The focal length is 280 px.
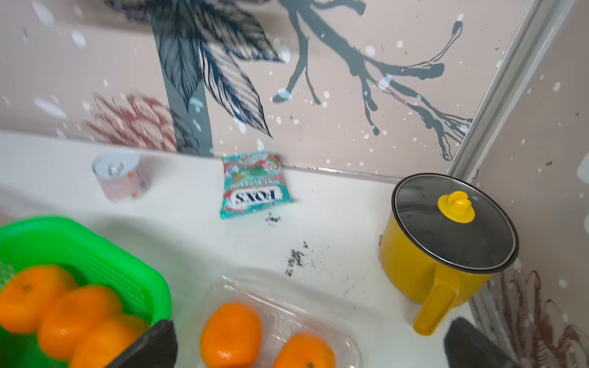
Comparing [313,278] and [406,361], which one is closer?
[406,361]

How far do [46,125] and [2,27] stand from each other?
201 mm

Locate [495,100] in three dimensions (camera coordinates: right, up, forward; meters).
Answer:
(0.376, 0.146, 0.486)

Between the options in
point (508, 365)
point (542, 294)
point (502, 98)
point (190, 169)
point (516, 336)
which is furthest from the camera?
point (190, 169)

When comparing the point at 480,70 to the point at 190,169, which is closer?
the point at 480,70

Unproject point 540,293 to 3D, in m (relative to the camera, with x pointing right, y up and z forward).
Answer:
(0.344, -0.143, 0.367)

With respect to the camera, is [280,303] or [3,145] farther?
[3,145]

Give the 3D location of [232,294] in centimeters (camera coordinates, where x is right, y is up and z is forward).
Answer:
(-9.1, -15.3, 42.3)

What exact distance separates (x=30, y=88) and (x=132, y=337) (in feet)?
2.041

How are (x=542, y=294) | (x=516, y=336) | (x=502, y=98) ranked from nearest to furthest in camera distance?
1. (x=542, y=294)
2. (x=516, y=336)
3. (x=502, y=98)

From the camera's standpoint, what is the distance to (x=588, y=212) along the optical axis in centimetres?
30.0

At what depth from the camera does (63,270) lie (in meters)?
0.388

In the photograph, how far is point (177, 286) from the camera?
42.7 cm

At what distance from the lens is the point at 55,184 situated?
21.92 inches

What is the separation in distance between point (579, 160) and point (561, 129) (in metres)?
0.056

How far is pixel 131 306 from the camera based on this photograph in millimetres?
368

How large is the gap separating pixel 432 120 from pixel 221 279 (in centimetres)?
49.3

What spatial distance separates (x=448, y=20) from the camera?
441 millimetres

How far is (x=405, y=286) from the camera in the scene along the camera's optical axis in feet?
1.346

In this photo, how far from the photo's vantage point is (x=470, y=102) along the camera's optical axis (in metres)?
0.519

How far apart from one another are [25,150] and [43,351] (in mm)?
481

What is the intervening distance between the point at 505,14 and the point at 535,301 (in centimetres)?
41.6

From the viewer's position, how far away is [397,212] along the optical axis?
0.385 meters
